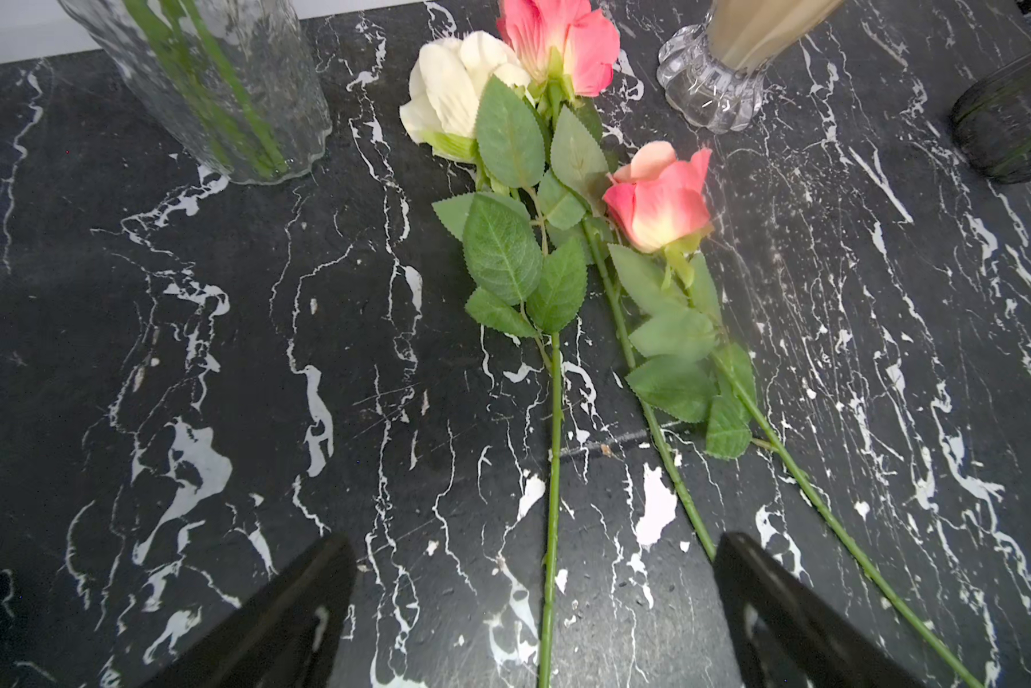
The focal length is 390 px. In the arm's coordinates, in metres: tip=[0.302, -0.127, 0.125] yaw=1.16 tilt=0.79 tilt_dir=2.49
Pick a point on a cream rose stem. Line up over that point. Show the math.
Cream rose stem: at (796, 471)
Where the gripper would land: (487, 504)
Gap right in the picture ~ 0.191 m
Gap up in the picture ~ 0.014 m
Picture right, in the arm's axes = (cos(yaw), sin(yaw)) = (cos(1.16), sin(1.16)) = (0.399, 0.917)
Picture up, in the arm's axes = (-sin(yaw), cos(yaw)) = (-0.917, 0.399)
Move = gap right * picture right + gap up * picture up = 0.191 * (0.399, 0.917) + 0.014 * (-0.917, 0.399) = (0.063, 0.181) m
New position = tip + move = (0.302, -0.127) + (0.063, 0.181) = (0.365, 0.054) m
Length of the move = sqrt(0.063**2 + 0.181**2) = 0.192 m
Already lined up (within 0.02 m)? 0.192 >= 0.02, so no
